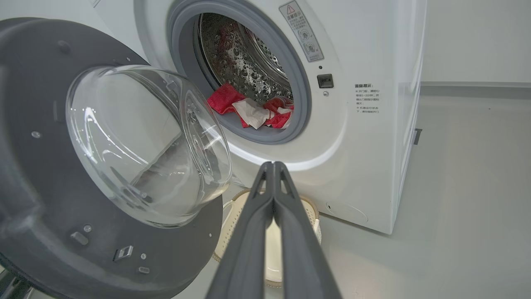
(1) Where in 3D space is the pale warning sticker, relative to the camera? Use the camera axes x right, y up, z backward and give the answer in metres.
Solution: [0.124, 0.086, -0.242]
